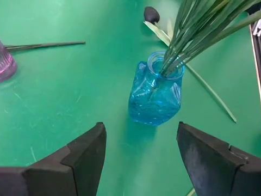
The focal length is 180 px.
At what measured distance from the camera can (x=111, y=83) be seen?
342 millimetres

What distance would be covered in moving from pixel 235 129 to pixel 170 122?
122mm

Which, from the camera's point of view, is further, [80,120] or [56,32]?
[56,32]

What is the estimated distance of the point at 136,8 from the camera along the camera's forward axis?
0.482m

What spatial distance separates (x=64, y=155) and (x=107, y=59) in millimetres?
327

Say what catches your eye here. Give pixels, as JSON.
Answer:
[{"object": "blue glass vase", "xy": [155, 98]}]

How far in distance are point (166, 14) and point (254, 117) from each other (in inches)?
13.05

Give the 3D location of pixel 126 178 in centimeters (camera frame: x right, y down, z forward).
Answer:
(-0.7, 11.8, 25.6)

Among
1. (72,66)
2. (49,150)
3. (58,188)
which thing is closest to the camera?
(58,188)

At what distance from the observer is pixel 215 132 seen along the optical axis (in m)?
0.313

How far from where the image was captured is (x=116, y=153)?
0.897 feet

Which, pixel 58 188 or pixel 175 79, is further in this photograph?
pixel 175 79

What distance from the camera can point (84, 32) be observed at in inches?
16.05

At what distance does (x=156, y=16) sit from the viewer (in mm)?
424

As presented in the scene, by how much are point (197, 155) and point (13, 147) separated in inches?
10.87

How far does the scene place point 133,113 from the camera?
264 mm

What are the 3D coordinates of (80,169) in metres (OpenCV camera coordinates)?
(-0.018, 0.026, 0.063)

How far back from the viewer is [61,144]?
0.270 metres
